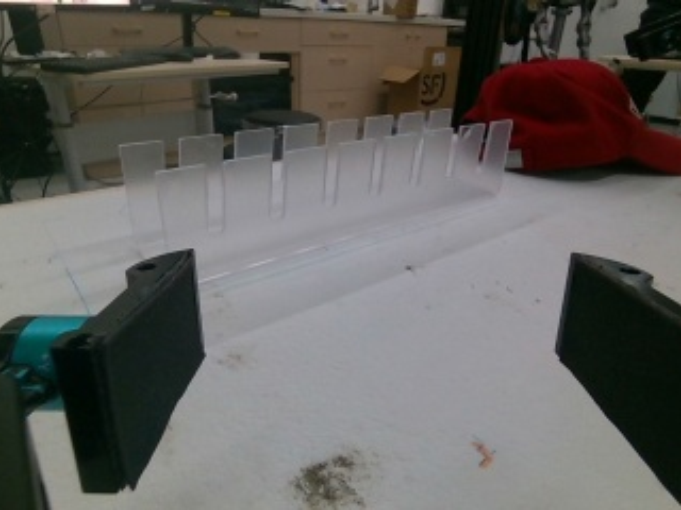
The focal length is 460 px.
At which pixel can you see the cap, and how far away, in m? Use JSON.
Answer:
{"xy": [573, 117], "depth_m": 0.467}

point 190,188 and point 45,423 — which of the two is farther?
point 190,188

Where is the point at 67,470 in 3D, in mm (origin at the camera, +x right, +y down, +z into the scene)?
(-92, 73, 153)

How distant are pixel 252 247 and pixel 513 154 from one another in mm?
329

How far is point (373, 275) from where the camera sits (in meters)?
0.279

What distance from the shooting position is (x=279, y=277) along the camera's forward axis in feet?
0.896

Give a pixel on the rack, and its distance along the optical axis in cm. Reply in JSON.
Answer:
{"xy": [309, 181], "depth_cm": 28.1}

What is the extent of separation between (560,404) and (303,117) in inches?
67.58

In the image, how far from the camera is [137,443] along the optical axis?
71mm

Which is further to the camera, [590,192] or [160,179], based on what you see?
[590,192]

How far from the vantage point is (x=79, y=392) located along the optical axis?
0.207ft

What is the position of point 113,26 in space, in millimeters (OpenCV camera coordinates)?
(-1079, -1089, 2169)

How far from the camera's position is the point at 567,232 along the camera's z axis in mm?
350

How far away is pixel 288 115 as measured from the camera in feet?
6.005

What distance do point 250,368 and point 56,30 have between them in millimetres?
2515

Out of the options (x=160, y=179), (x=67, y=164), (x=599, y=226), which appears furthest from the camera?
(x=67, y=164)

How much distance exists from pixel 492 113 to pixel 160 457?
47.6cm

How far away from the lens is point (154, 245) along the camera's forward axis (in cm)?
29.6

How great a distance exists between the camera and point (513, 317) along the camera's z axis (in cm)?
24.4
